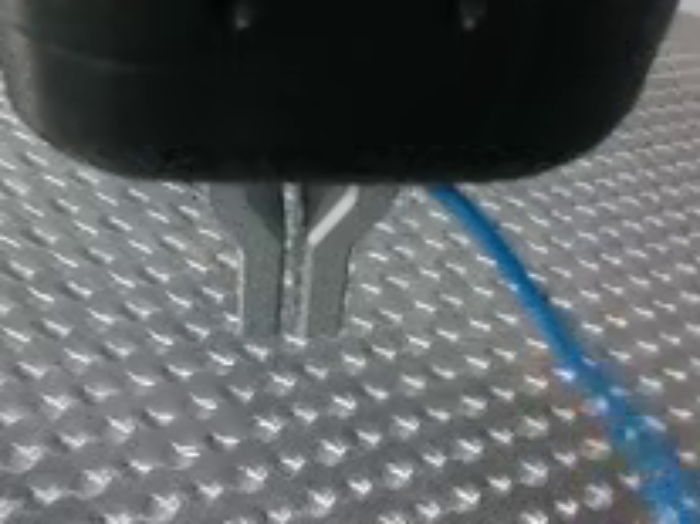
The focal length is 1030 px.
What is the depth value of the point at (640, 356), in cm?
Approx. 38.3 cm
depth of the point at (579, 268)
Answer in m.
Approx. 0.416 m
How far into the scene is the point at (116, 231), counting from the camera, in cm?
Approx. 35.0 cm
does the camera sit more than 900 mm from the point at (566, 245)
No
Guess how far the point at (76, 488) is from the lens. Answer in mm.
Approx. 266 mm
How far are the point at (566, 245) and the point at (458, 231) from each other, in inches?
Approx. 1.8 in
